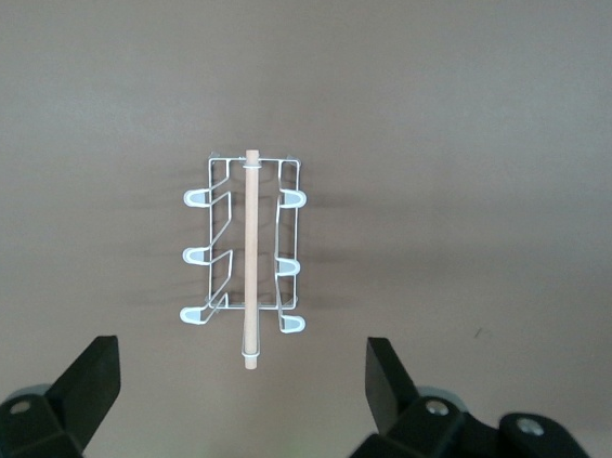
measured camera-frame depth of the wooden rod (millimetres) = 450
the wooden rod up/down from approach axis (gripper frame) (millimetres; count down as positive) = -89
